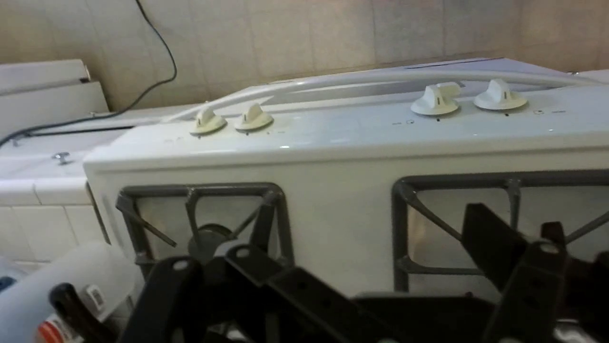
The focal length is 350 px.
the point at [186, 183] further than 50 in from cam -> No.
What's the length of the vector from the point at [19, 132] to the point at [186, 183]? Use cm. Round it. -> 96 cm.
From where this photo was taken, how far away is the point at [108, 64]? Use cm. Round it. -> 157 cm.
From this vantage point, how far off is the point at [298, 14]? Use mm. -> 1321 mm.
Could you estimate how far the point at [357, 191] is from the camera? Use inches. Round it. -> 18 in.
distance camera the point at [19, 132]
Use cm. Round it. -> 111 cm.
